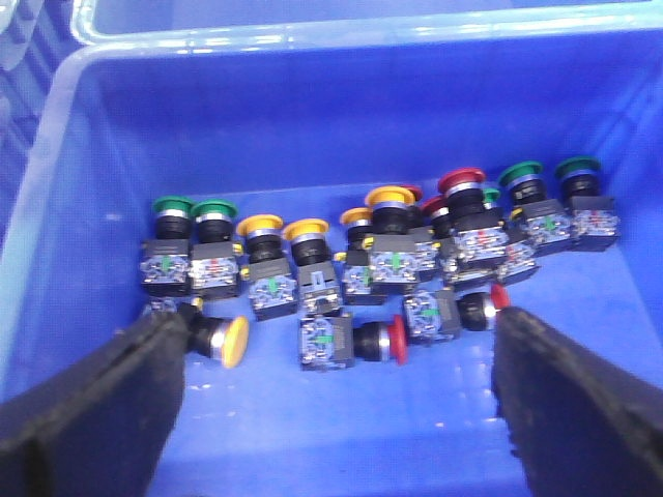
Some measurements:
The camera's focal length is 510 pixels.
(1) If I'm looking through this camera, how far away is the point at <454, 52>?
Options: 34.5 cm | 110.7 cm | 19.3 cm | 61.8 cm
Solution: 34.5 cm
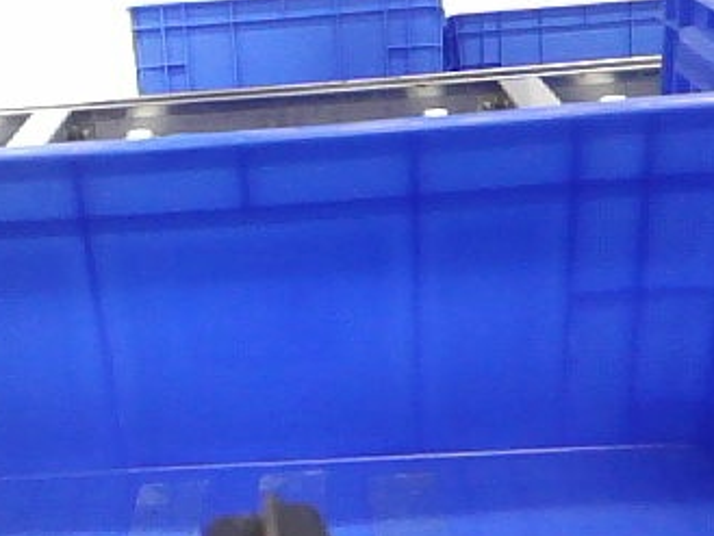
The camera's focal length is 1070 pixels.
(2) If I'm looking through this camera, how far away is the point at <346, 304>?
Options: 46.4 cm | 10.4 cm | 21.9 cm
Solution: 46.4 cm
